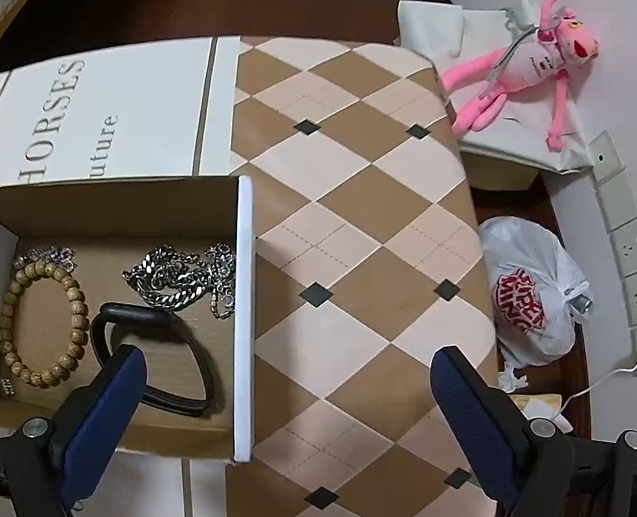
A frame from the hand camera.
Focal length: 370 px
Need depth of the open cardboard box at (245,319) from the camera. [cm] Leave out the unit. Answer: 13.7
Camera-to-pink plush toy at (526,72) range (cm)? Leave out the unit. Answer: 57.0
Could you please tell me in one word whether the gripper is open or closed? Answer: Open
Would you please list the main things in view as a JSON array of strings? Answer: ["open box", "beaded bracelet", "black wristband", "silver chains", "diamond-patterned table covering", "pink plush toy", "white plastic bag", "wall sockets", "white cable", "gripper fingers"]
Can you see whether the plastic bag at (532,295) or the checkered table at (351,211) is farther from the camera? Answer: plastic bag
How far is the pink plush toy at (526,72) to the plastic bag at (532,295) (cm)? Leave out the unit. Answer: 42.0
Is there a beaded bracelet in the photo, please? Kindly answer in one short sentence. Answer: Yes, there is a beaded bracelet in the photo.
